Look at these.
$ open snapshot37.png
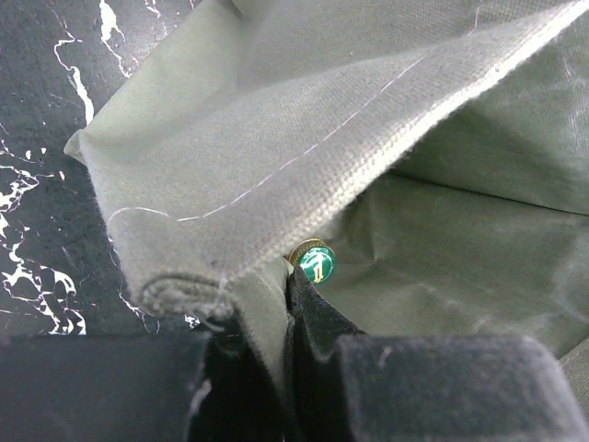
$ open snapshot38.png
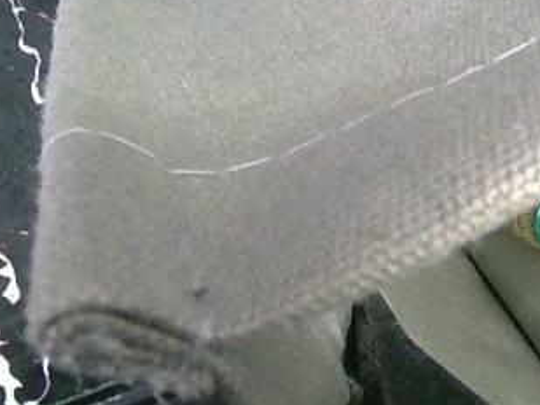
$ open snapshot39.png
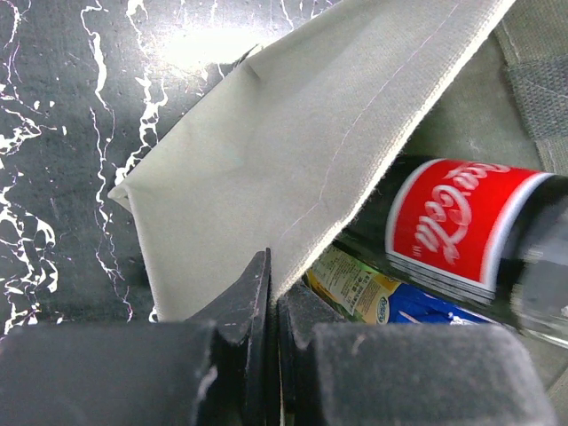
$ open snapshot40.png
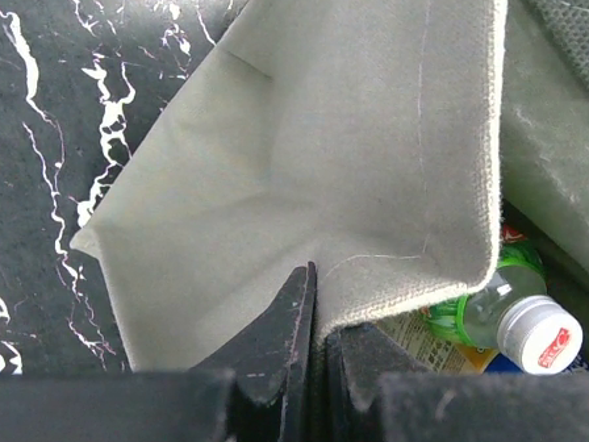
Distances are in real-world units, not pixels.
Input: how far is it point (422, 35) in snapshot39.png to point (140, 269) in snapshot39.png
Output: 35.2 cm
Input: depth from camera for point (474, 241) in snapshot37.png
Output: 26.3 cm
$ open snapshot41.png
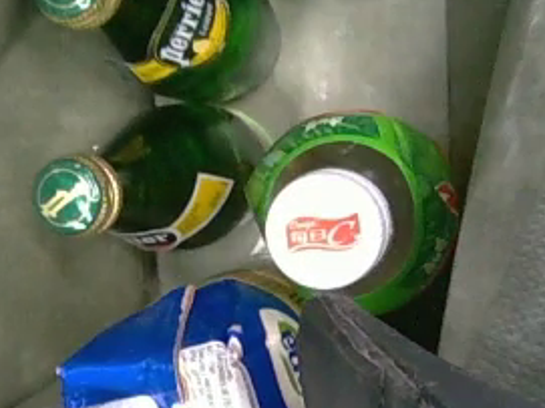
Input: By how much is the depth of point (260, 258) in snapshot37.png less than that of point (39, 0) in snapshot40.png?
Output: 24.2 cm
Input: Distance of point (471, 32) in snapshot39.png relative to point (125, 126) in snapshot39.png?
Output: 31.0 cm
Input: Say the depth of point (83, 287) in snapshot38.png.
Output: 7.1 cm
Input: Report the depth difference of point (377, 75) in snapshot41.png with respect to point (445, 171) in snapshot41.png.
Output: 15.2 cm
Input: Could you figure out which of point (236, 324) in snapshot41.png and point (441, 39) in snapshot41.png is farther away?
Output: point (441, 39) in snapshot41.png
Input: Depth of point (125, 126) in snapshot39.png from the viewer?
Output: 33.1 cm
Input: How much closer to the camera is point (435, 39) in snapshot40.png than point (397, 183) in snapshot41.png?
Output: 11.3 cm
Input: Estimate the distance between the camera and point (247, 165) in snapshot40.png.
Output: 32.7 cm
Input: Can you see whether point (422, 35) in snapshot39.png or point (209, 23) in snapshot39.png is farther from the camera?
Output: point (209, 23) in snapshot39.png
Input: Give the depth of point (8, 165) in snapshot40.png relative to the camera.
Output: 33.3 cm
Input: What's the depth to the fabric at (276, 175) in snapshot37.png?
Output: 7.8 cm
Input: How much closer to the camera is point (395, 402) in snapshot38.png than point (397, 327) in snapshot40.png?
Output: 17.2 cm
